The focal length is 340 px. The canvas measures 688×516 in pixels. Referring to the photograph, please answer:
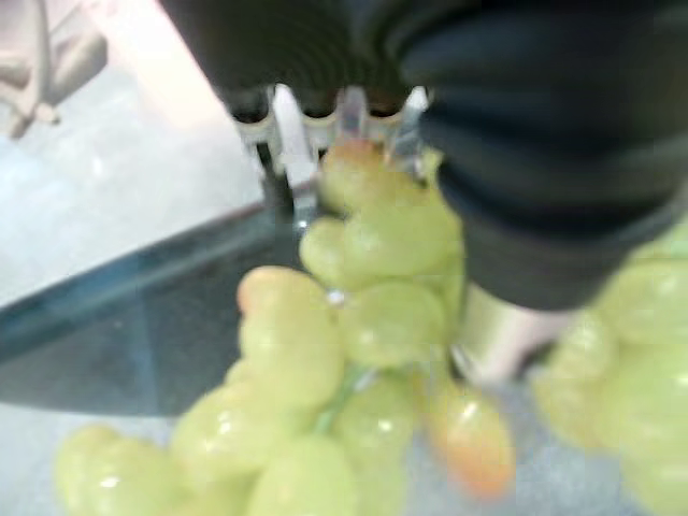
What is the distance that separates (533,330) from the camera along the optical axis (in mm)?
68

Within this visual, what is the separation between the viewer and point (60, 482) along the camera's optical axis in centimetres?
8.2

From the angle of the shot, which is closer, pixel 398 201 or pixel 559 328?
pixel 559 328

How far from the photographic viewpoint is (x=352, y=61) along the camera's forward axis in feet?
0.226

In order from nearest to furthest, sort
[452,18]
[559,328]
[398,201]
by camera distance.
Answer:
[452,18] → [559,328] → [398,201]

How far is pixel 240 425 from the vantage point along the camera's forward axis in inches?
2.95

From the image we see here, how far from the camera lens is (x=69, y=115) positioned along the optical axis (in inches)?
10.09

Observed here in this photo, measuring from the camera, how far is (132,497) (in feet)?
0.234

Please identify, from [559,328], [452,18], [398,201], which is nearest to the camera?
[452,18]

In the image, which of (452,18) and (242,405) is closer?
(452,18)

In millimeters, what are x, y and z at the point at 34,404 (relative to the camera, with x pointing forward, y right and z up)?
(177, -168, -67)

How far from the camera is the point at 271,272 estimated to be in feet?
0.308

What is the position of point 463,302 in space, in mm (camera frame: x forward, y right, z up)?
(74, 25, -5)

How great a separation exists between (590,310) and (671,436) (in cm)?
3.1

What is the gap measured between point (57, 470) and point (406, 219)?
0.360 ft

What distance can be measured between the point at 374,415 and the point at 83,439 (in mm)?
73

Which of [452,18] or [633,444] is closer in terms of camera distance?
[452,18]

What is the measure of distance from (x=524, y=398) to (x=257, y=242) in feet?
0.505

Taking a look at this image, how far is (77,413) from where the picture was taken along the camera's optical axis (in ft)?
0.566

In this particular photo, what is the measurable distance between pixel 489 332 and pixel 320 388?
40 millimetres

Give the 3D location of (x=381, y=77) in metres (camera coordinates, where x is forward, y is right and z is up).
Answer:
(0.072, 0.006, 0.043)

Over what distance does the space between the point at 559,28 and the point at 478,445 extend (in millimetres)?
84

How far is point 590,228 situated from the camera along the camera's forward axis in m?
0.049
